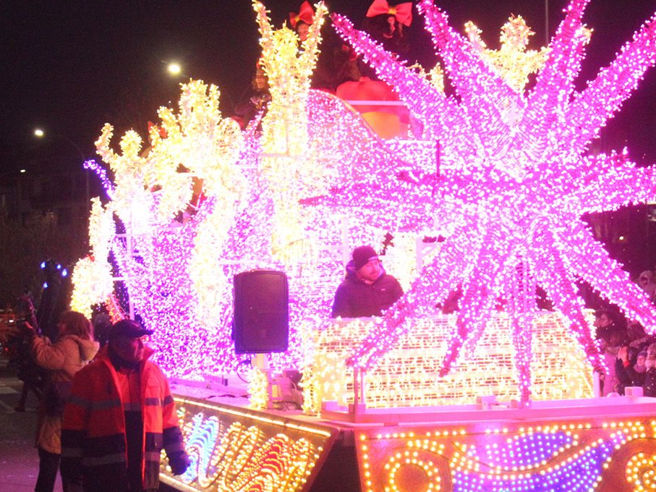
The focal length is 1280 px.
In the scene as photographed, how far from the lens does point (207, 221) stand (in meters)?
13.1

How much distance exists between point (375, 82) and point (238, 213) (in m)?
2.46

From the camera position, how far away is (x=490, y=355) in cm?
978

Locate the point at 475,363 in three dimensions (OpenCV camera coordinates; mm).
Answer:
(1126, 896, 9701)

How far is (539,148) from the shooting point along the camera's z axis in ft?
31.3

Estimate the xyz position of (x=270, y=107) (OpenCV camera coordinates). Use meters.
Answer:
(-0.56, -1.34, 12.50)

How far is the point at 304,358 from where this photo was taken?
1006cm

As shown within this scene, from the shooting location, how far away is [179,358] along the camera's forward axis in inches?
557

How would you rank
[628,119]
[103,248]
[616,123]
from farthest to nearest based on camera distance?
[628,119] > [616,123] > [103,248]

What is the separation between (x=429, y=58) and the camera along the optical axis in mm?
16731

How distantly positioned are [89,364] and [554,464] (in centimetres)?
333

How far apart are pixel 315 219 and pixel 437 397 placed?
9.88 ft

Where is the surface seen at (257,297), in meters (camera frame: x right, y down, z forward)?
(-0.55, 0.40, 9.96)

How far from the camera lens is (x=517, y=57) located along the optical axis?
1309cm

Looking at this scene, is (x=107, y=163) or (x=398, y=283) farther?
(x=107, y=163)

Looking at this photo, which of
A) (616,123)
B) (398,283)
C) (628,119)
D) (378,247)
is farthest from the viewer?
(628,119)

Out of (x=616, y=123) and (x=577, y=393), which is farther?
(x=616, y=123)

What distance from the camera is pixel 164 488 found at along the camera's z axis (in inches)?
540

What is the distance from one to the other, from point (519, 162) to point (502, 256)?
726 millimetres

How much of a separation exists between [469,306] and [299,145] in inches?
130

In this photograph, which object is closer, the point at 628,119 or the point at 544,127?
the point at 544,127

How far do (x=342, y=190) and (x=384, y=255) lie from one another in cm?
390

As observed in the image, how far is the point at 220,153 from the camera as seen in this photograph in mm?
13436
